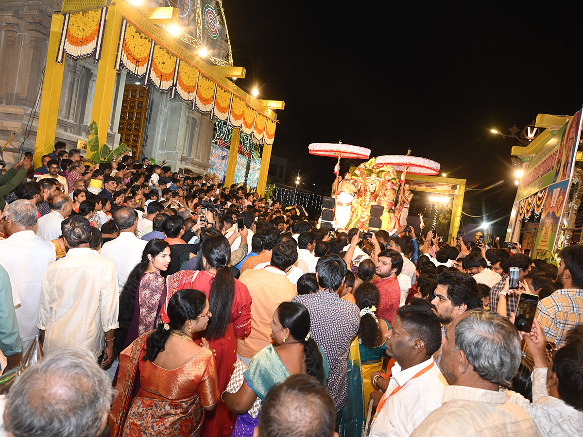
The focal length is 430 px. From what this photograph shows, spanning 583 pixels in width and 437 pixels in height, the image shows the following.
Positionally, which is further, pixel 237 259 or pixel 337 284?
pixel 237 259

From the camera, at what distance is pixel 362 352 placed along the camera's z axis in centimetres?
351

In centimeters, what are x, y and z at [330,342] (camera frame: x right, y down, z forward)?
(26, 83, 289)

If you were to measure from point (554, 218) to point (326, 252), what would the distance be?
6154 millimetres

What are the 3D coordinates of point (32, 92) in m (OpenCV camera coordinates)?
(-6.61, -3.21, 10.97)

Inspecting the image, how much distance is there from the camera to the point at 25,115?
10758 millimetres

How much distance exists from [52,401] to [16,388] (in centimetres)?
12

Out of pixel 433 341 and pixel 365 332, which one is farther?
pixel 365 332

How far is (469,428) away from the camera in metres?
1.57

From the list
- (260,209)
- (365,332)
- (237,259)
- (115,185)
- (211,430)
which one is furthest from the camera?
(260,209)

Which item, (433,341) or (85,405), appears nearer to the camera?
(85,405)

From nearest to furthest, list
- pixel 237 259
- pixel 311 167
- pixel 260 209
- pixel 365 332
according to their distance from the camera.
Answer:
pixel 365 332 → pixel 237 259 → pixel 260 209 → pixel 311 167

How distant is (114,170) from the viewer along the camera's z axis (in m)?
9.65

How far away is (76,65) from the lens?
12.4m

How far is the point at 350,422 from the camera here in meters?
3.16

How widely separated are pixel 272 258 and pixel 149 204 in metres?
2.64

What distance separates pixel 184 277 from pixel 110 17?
9.20 meters

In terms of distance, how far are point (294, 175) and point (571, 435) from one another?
37.3m

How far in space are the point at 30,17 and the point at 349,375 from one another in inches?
471

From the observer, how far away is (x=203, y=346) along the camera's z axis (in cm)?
283

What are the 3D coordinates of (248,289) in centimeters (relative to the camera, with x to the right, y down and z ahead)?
(-34, 57, 346)

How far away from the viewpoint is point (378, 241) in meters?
6.95

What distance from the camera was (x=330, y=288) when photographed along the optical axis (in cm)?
324
